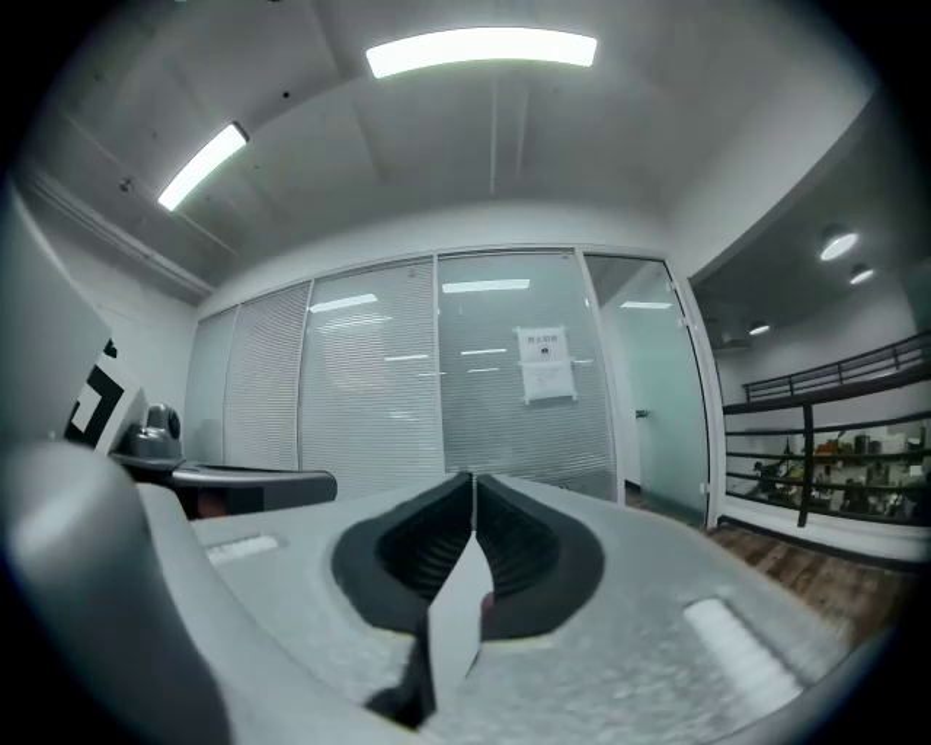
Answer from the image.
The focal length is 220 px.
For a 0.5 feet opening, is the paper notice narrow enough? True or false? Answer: false
